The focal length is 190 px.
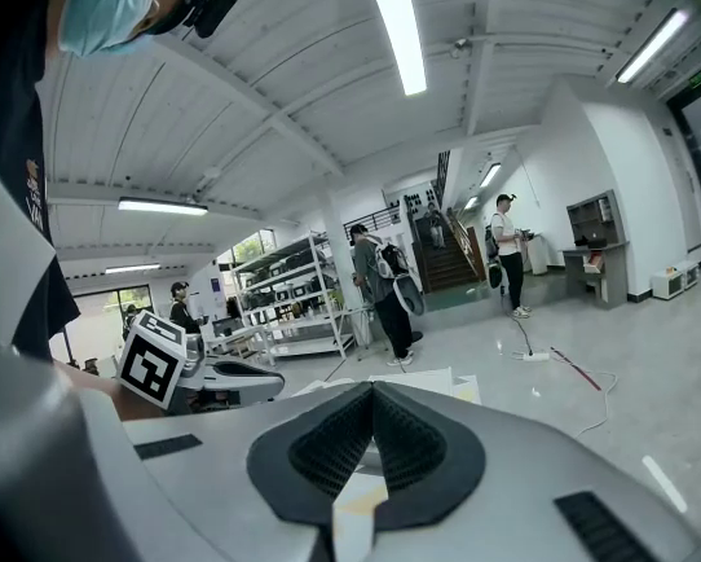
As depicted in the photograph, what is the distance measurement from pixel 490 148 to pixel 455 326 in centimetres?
349.2

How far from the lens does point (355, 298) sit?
3.026m

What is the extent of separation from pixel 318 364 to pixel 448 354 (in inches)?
70.79

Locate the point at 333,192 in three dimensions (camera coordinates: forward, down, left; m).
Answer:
(3.122, -1.476, 0.310)

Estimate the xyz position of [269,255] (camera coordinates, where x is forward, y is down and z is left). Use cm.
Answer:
(316.1, -41.8, 134.4)

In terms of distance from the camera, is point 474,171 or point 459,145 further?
point 474,171

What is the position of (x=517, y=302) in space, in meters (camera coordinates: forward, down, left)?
(2.143, 0.293, -2.324)

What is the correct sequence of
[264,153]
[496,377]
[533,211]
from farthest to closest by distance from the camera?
[533,211]
[264,153]
[496,377]

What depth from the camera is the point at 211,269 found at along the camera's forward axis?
4.586 meters

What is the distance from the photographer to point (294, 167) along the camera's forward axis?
2.699 meters

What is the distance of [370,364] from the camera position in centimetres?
228.5

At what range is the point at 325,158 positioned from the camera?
7.883 feet

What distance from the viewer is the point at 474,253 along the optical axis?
367.0cm

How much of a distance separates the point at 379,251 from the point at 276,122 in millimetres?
1665

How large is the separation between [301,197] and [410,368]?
3127mm

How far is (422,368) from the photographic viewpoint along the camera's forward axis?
1812mm

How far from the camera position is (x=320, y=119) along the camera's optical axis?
1.904 meters

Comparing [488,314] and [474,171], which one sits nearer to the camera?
[488,314]

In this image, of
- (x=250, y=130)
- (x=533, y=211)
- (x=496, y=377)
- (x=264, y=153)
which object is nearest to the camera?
(x=496, y=377)

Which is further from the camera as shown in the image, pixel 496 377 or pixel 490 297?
pixel 490 297

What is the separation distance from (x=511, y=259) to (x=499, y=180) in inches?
118.18

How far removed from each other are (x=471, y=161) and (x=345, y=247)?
302.9cm

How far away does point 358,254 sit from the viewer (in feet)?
6.938
